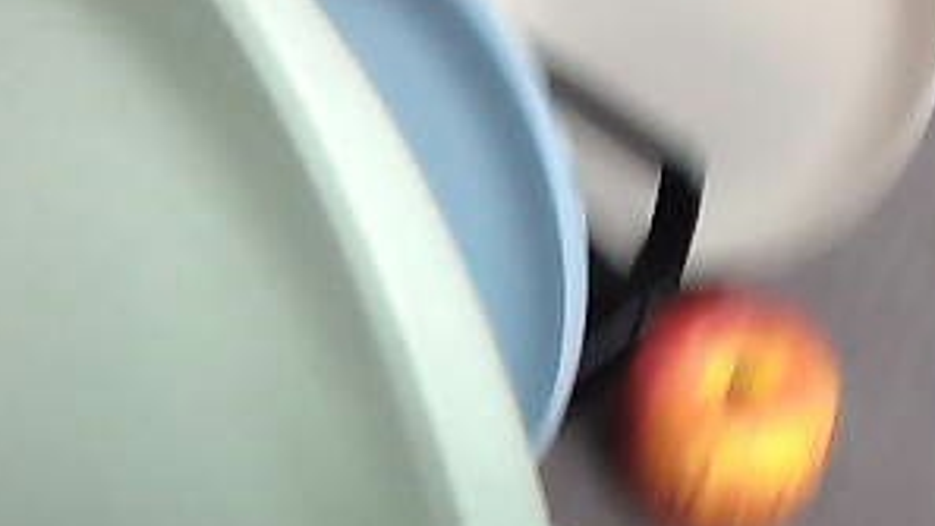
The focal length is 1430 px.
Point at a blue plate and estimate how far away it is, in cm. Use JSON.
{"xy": [461, 86], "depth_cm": 38.2}
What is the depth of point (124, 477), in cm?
17.0
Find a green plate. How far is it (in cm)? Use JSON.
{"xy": [99, 502], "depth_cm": 17.4}
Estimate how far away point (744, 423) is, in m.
0.423
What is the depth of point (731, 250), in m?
0.493
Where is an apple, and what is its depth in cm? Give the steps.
Position in the image: (735, 382)
Endpoints: (626, 398), (833, 439)
Size in pixels = √((833 − 626)² + (439 − 398)²) = 211 px
True size ≈ 6.3 cm
Depth = focal length × true size / size in pixels = 1430 × 6.3 / 211 = 42.7 cm
